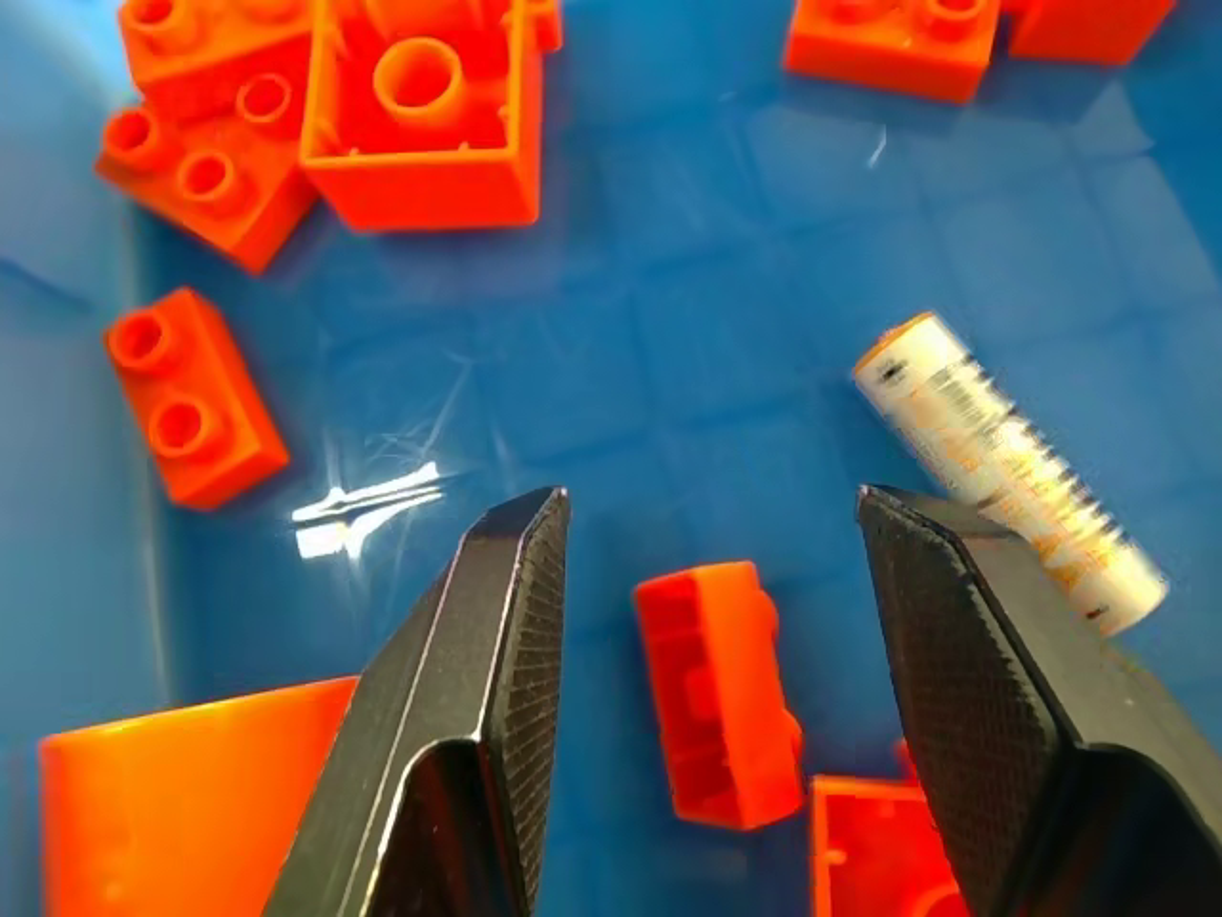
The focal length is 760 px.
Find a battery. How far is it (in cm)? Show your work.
Position in the image: (919, 377)
Opposite edges: (884, 337), (1133, 622)
Apparent size = √((1133 - 884)² + (622 - 337)²) = 378 px
Physical size ≈ 5.3 cm
Distance = focal length · physical size / apparent size = 760 · 5.3 / 378 = 10.7 cm
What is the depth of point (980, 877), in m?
0.071
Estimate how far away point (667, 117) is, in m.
0.139
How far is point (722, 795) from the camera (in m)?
0.097
